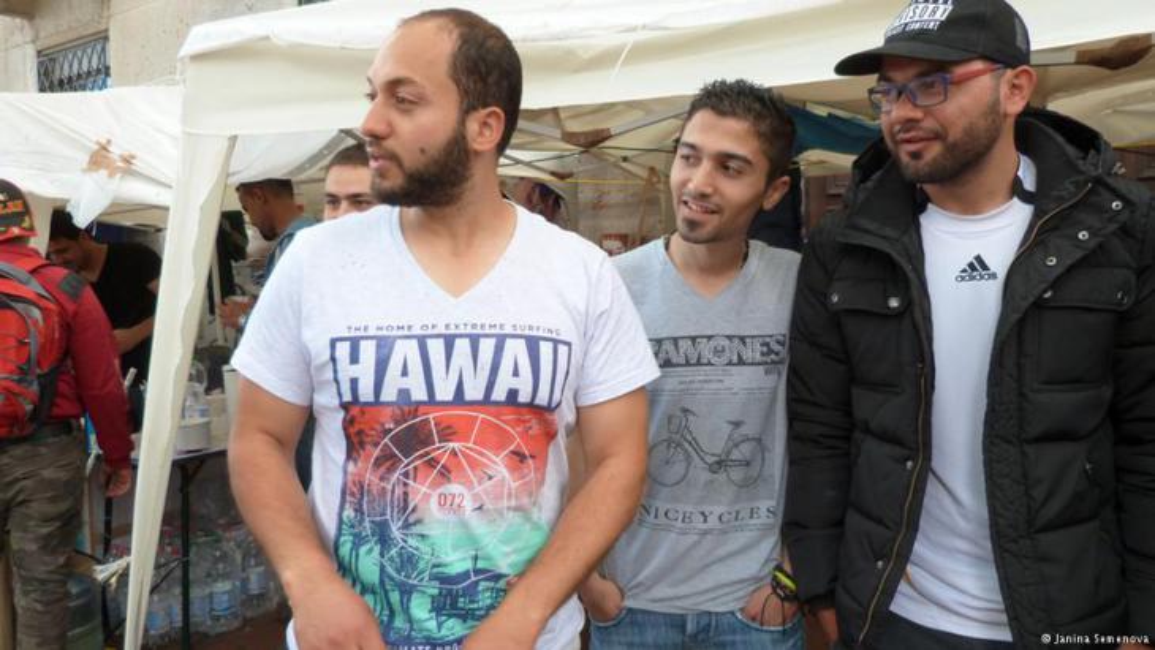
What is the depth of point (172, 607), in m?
4.87
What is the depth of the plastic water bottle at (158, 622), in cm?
479.3
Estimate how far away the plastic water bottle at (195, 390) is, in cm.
431.2
